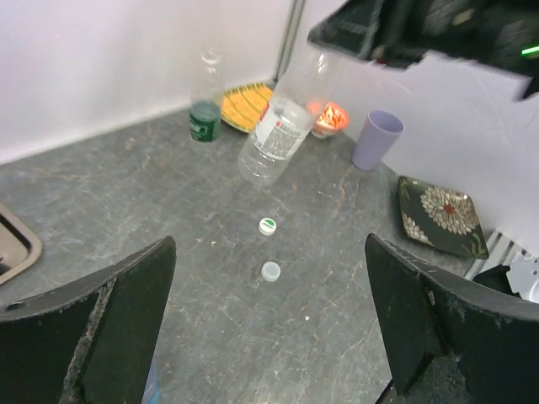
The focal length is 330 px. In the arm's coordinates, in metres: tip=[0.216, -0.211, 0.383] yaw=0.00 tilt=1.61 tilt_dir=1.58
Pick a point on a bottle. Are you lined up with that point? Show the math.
Bottle: at (298, 101)
Going straight down, the gripper lands: below the picture
Offset right in the picture ≈ 0.047 m
Offset up in the picture ≈ 0.250 m
Picture right, in the arm's axes = (cos(yaw), sin(yaw)) = (cos(0.00), sin(0.00)) = (1.000, 0.000)
Picture up, in the arm's axes = (-sin(yaw), cos(yaw)) = (0.000, 1.000)
Move = offset right · picture right + offset up · picture up = 0.047 · (1.000, 0.000) + 0.250 · (0.000, 1.000) = (0.047, 0.250) m
Goal = tip + move = (0.216, -0.211) + (0.047, 0.250) = (0.263, 0.039) m
Length of the move = √(0.047² + 0.250²) = 0.254 m
Lined up (within 0.02 m)? 0.254 ≥ 0.02, so no
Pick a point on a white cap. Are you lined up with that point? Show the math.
White cap: at (270, 268)
Going straight down, the gripper lands: below the picture
Offset right in the picture ≈ 0.075 m
Offset up in the picture ≈ 0.208 m
Picture right, in the arm's axes = (cos(yaw), sin(yaw)) = (cos(0.00), sin(0.00)) = (1.000, 0.000)
Picture up, in the arm's axes = (-sin(yaw), cos(yaw)) = (0.000, 1.000)
Move = offset right · picture right + offset up · picture up = 0.075 · (1.000, 0.000) + 0.208 · (0.000, 1.000) = (0.075, 0.208) m
Goal = tip + move = (0.216, -0.211) + (0.075, 0.208) = (0.291, -0.003) m
Length of the move = √(0.075² + 0.208²) = 0.221 m
Lined up (within 0.02 m)? 0.221 ≥ 0.02, so no
